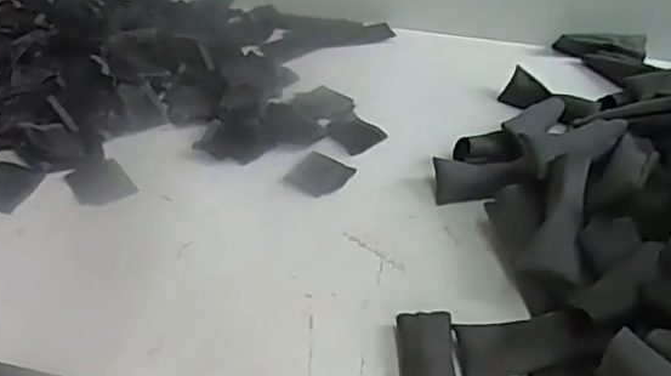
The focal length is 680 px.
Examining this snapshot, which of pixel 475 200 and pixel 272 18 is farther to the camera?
pixel 272 18

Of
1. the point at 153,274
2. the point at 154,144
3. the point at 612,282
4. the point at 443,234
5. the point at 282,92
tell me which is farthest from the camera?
the point at 282,92

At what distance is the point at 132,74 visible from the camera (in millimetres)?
701

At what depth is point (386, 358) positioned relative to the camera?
1.608 ft

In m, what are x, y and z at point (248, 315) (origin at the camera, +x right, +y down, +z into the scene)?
(-0.066, 0.096, 0.513)

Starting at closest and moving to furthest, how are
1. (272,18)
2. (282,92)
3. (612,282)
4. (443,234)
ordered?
(612,282) < (443,234) < (282,92) < (272,18)

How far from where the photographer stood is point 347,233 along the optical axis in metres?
0.58

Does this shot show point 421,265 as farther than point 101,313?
Yes

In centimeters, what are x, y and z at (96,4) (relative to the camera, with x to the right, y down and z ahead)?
(-27.7, -21.3, 78.0)

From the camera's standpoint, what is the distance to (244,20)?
85.4 centimetres

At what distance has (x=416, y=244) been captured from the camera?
1.901ft

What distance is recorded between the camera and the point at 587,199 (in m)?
0.54

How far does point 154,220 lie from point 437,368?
0.879ft

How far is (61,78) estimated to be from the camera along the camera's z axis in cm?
68.0

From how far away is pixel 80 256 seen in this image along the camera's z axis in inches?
21.43

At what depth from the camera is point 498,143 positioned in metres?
0.65

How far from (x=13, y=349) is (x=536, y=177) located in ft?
1.37

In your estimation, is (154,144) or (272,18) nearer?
(154,144)

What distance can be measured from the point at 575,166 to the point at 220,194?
30.3cm

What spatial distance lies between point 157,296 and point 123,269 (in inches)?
1.61

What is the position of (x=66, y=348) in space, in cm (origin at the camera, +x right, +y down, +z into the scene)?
(-18.9, 11.3, 47.7)

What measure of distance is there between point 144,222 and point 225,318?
124 mm

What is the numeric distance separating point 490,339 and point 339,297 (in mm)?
117
